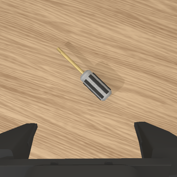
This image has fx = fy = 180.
end effector to the screwdriver axial (cm): 12.8
the screwdriver sideways distance from gripper (cm): 0.3 to the right
